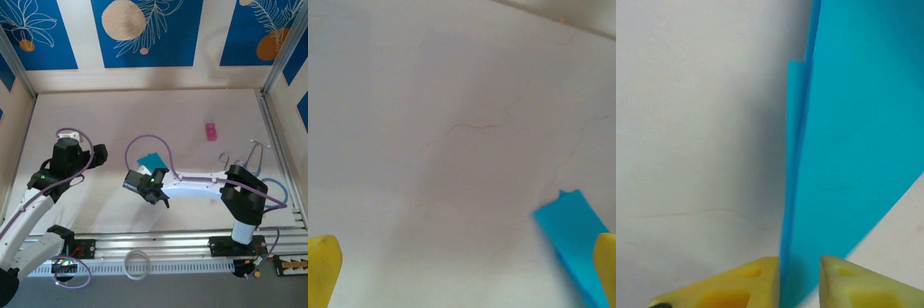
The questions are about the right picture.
Q: What advance is still needed to bring the fingertips level with the paper at (883, 116)?
A: 76 millimetres
Q: Which way and how far, horizontally and vertically, to line the fingers up with the paper at (883, 116)?
A: 41 millimetres right; 25 millimetres up
